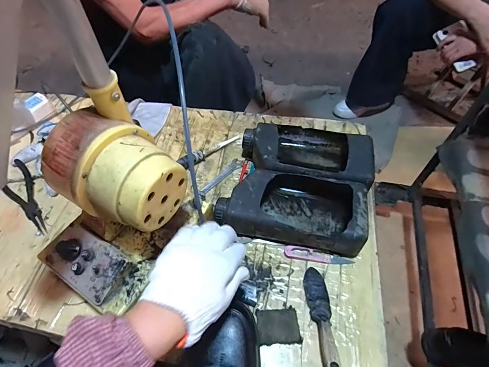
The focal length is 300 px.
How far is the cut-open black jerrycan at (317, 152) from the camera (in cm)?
54.4
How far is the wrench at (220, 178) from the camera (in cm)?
56.2
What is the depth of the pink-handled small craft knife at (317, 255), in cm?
46.3
